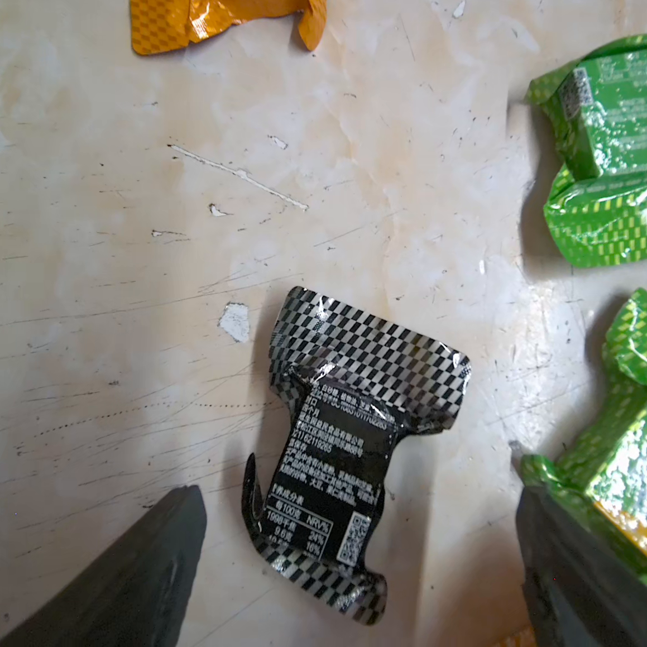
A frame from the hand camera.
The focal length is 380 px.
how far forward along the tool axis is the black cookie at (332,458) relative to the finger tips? ~1.9 cm.
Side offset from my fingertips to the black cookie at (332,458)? 0.6 cm to the left.
